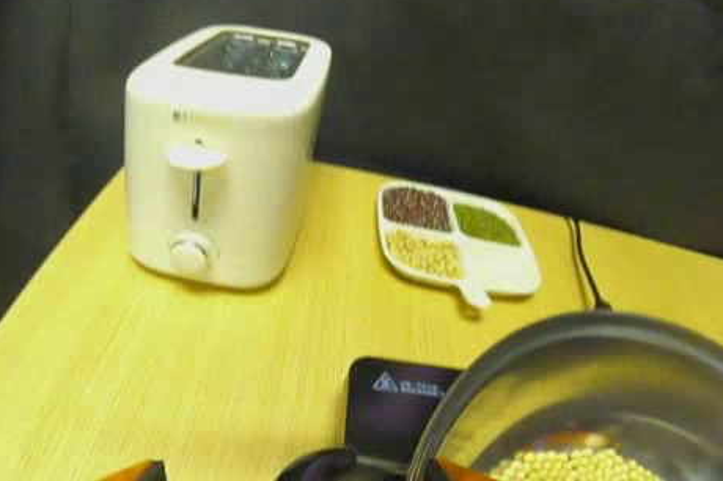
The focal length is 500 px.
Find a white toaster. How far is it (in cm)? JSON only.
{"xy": [228, 90], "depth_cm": 28.0}
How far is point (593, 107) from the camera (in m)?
0.445
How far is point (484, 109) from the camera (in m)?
0.474
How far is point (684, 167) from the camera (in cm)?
46.0
